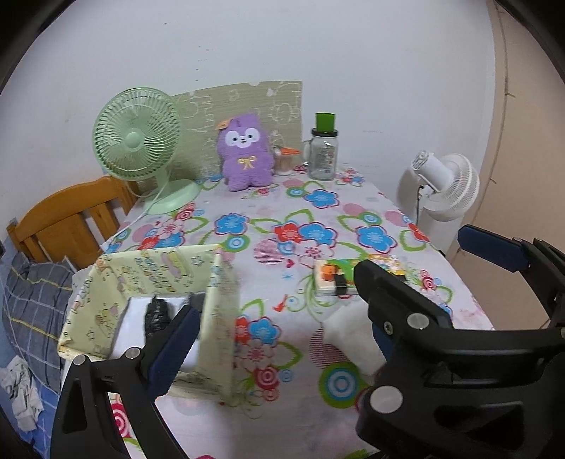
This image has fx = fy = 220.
Prompt: What's farther from the viewpoint: the green desk fan at column 136, row 142 or the green lid at column 325, row 122? Answer in a sentence.
Response: The green lid sits farther back.

Prompt: Which is at less depth: the small cup at column 284, row 161 or the pale yellow fabric box at column 155, row 272? Answer in a sentence.
Response: The pale yellow fabric box is nearer.

Prompt: Give me the range from the camera to the white fan at column 444, row 183. I need it in millimetres. Roughly is fine. Tell me briefly.
Response: Approximately 612 mm.

Prompt: Give me the range from the camera to the purple plush toy at column 246, row 152. I need it in millimetres. Roughly is fine. Answer in a sentence.
Response: The depth is 513 mm.

Prompt: At what distance from the camera does pixel column 382, row 280 appear, in millimetres? Roughly is fine. Tell me briefly.
Response: About 79 mm.

Prompt: camera to pixel column 337, row 101 distance pls
I need it in millimetres. Roughly is fine. Answer in a sentence.
Response: It's roughly 565 mm from the lens.

Prompt: What's the z-distance of pixel column 394, row 313 from the camera, in millimetres? Roughly is fine. Answer in a sentence.
Response: Its depth is about 66 mm.

Prompt: Tell me the distance from the viewpoint to pixel column 411, row 262. I need it in millimetres. Roughly is fine. Answer in a sentence.
Response: Its depth is about 339 mm.

